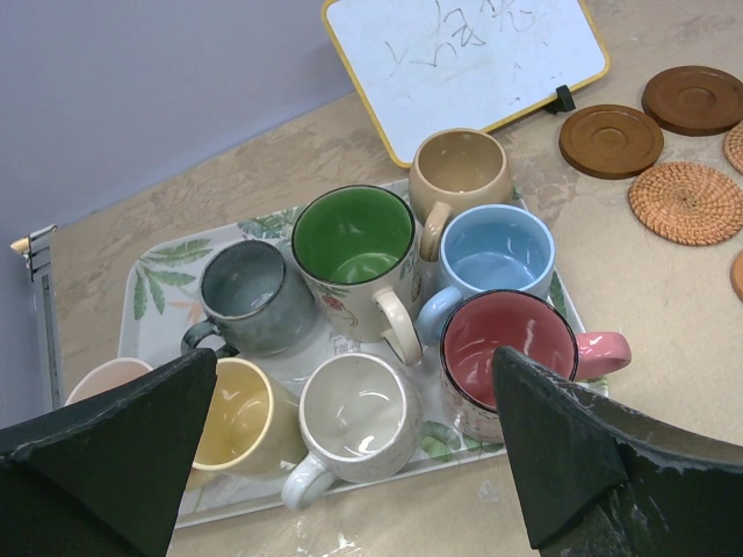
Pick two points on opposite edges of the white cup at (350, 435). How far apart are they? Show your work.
Physical size ≈ 8.7 cm
Edges: (300, 425), (415, 448)
Size in the image = √((415 − 300)² + (448 − 425)²) = 117 px
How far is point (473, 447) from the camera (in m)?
0.375
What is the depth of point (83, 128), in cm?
54.0
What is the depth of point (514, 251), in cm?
43.1
